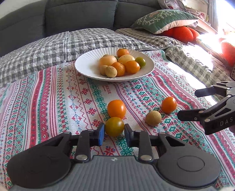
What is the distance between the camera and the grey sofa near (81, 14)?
613 mm
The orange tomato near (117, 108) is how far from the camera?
179 mm
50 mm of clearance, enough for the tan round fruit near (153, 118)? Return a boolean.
True
